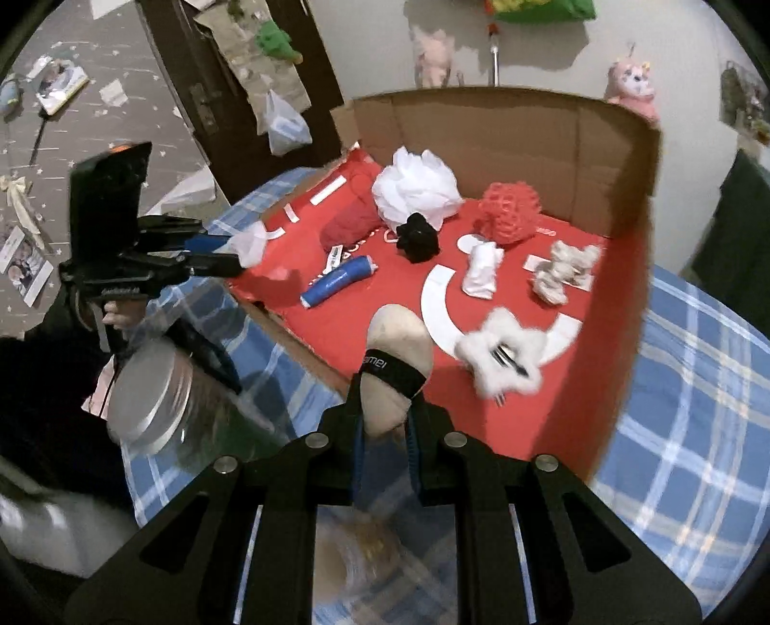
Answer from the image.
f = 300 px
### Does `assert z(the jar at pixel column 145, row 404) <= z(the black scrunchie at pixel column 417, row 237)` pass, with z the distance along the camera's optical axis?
yes

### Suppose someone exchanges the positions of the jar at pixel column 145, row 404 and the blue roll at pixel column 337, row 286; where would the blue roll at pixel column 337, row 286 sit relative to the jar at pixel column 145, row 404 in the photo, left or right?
left

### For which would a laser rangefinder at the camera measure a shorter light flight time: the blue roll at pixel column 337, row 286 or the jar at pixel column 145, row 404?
the jar

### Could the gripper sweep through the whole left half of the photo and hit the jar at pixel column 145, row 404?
yes

